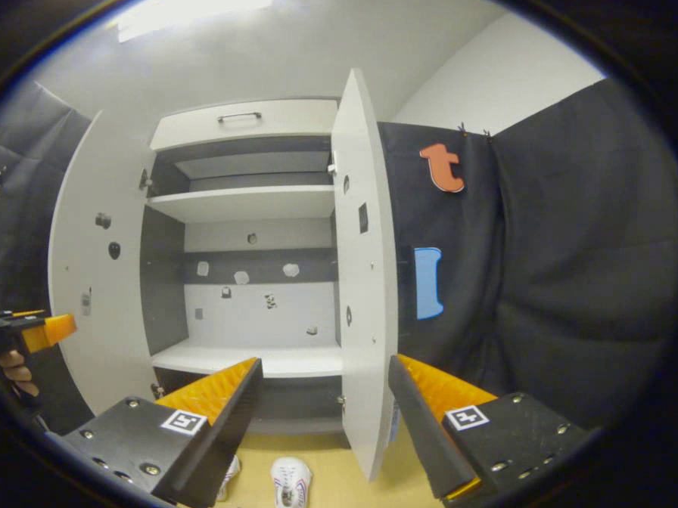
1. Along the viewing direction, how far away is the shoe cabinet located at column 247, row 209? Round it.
25 inches.
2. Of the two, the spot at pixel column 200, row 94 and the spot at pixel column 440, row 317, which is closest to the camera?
The spot at pixel column 440, row 317.
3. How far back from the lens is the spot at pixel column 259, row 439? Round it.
19 inches.
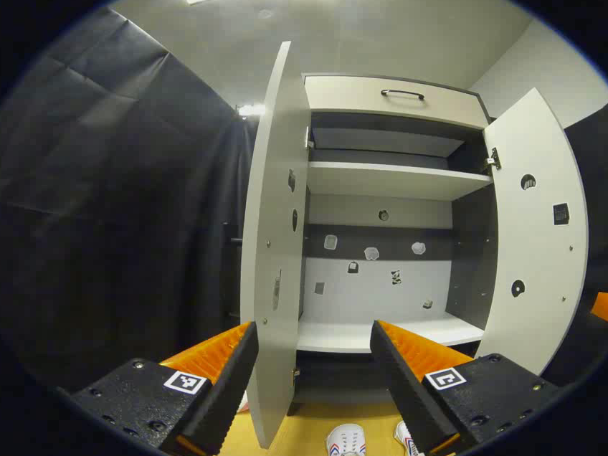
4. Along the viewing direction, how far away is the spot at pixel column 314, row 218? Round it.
27 inches.
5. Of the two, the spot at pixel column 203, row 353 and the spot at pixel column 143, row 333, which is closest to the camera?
The spot at pixel column 203, row 353.
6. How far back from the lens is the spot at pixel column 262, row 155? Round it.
8 inches.
